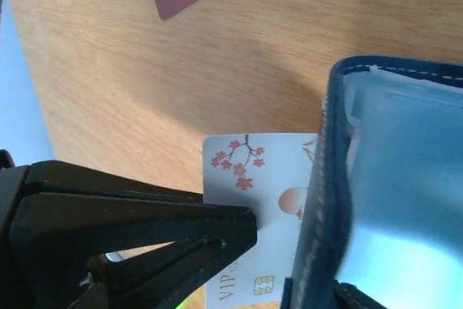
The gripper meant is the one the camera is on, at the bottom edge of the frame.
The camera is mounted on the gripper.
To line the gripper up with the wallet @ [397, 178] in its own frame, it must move 3 centimetres up.
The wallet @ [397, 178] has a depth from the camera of 10 centimetres.
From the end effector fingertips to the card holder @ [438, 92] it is 8 centimetres.
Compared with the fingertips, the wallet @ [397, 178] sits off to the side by 5 centimetres right.
